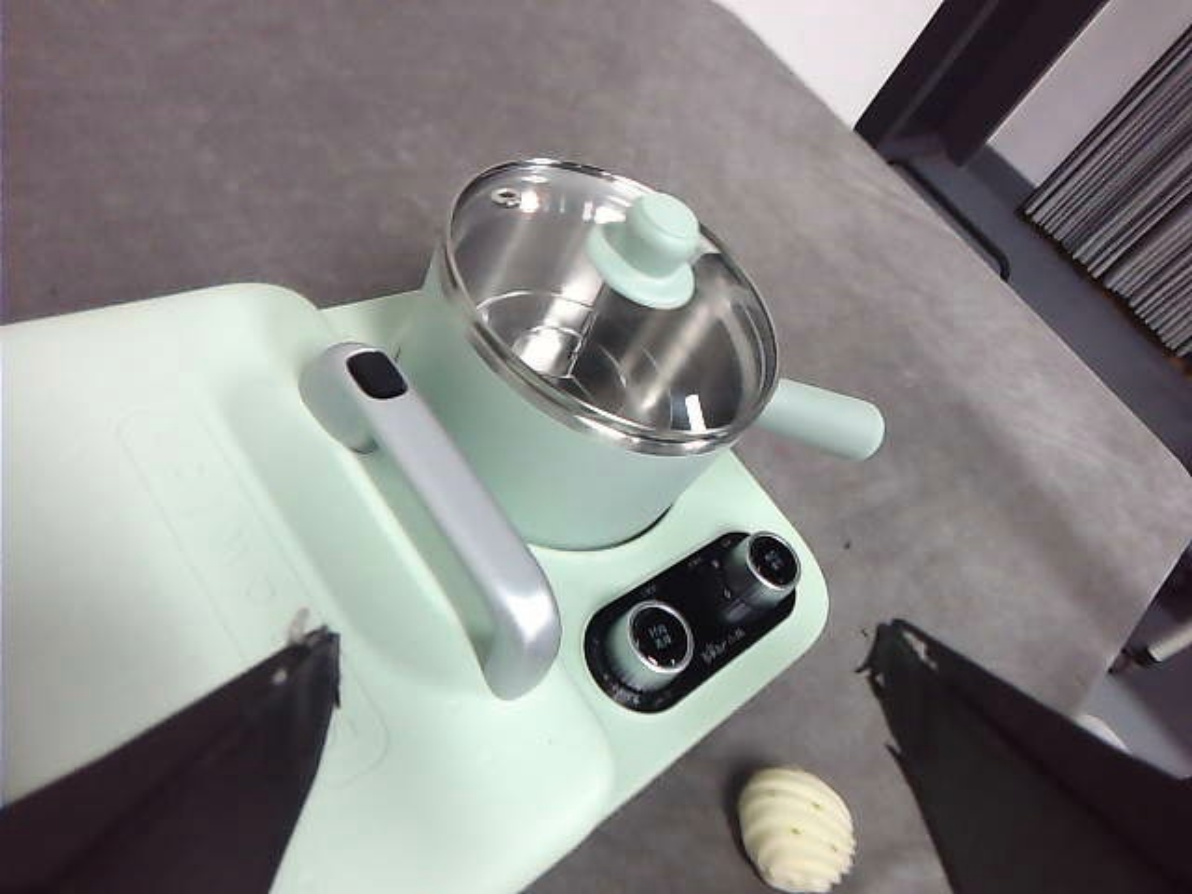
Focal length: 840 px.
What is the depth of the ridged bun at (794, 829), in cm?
40.2
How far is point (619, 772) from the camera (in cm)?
33.1
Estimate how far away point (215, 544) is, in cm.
28.1
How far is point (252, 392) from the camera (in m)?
0.320
